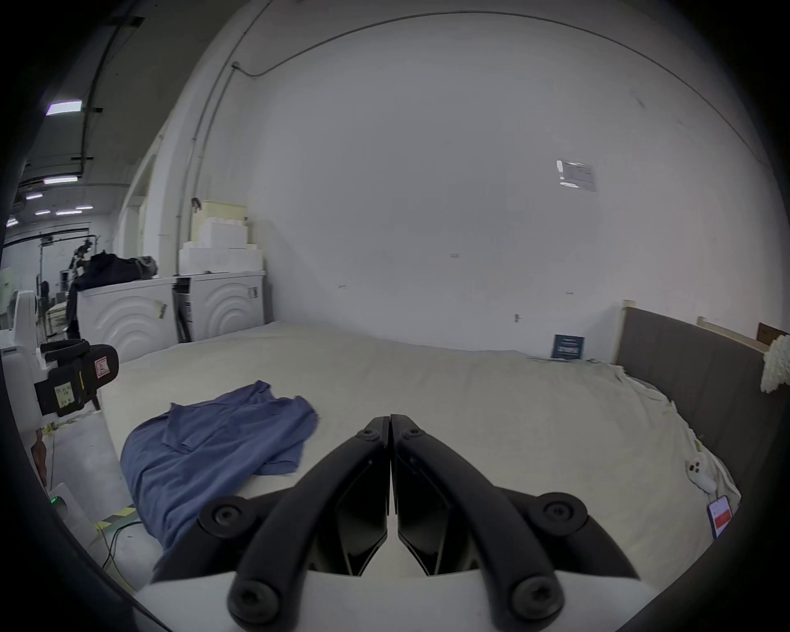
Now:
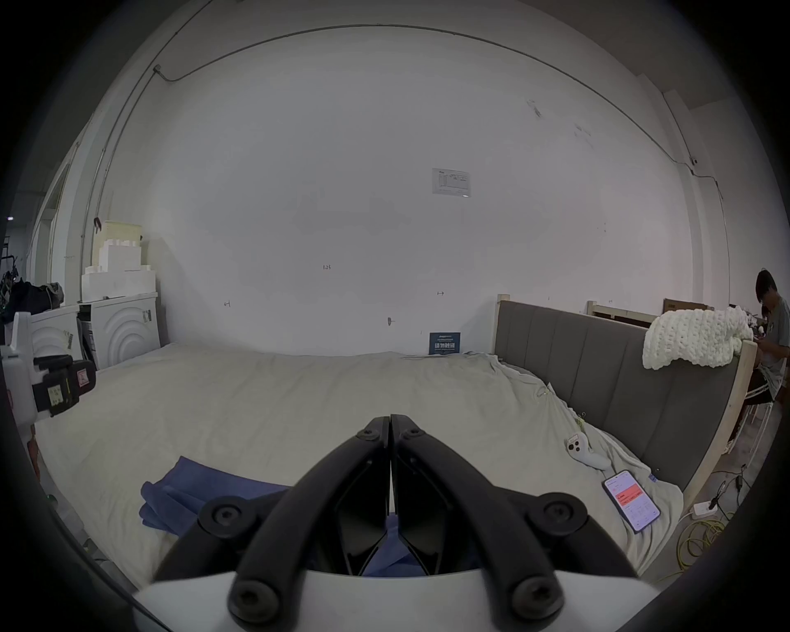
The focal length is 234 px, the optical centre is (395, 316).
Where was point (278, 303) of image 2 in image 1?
[400, 289]
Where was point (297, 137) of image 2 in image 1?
[413, 122]
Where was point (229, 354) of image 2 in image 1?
[343, 337]
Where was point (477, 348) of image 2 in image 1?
[599, 356]
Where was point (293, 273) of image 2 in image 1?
[418, 259]
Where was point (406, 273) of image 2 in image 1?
[537, 268]
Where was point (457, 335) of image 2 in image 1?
[581, 339]
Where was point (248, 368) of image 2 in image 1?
[368, 353]
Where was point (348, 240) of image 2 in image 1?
[478, 228]
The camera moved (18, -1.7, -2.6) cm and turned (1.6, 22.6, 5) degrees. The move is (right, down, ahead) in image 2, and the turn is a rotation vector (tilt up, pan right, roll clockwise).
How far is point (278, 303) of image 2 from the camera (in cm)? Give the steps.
Match in image 1: (400, 289)
Lens distortion: too large to triangulate
Depth by eye ~ 118.7 cm
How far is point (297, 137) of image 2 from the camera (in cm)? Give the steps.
Match in image 1: (413, 122)
Lens distortion: too large to triangulate
Depth by eye ~ 103.6 cm
